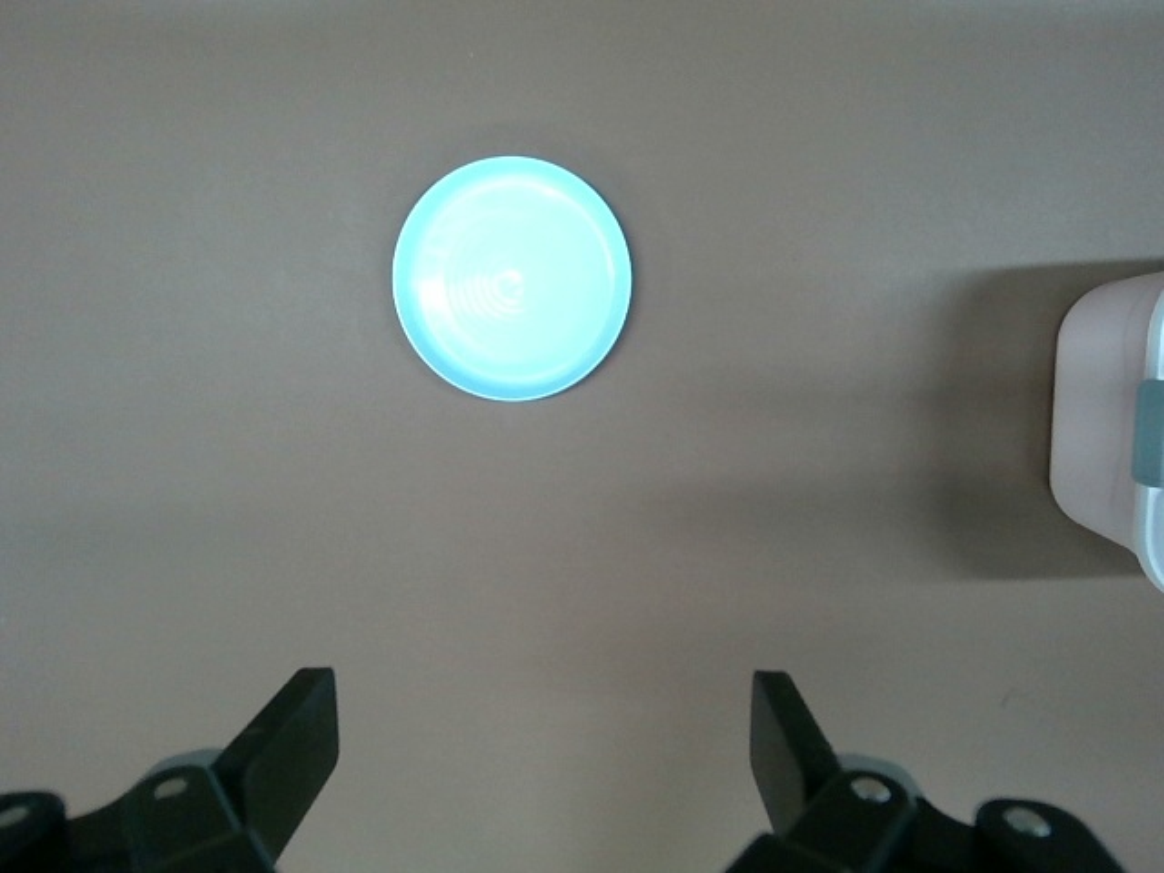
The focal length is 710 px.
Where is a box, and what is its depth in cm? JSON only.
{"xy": [1110, 430], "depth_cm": 47.8}
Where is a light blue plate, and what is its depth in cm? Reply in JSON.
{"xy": [513, 279], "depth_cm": 55.5}
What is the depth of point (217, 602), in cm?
60.8
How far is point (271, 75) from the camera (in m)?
0.541
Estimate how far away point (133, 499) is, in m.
0.595
